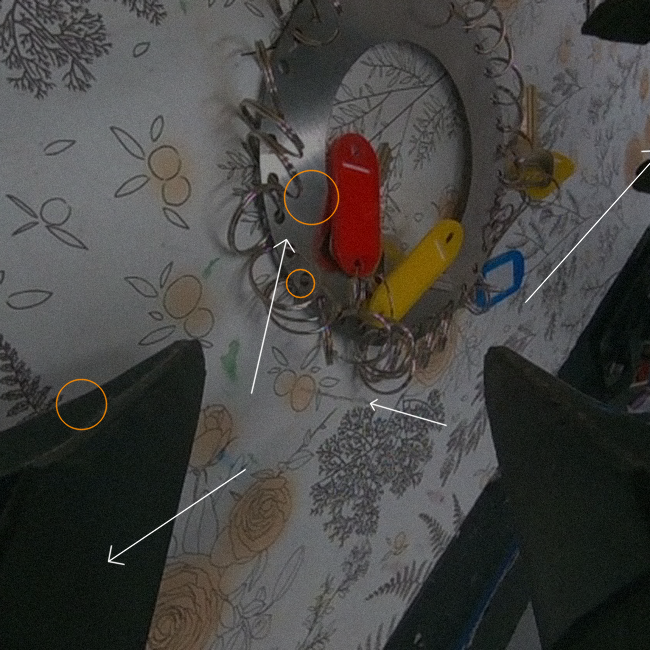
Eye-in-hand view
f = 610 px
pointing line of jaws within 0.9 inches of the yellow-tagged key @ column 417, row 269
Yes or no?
no
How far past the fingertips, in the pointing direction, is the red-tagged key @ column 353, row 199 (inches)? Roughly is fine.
3 inches
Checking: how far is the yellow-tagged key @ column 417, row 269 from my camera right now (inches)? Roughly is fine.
9 inches
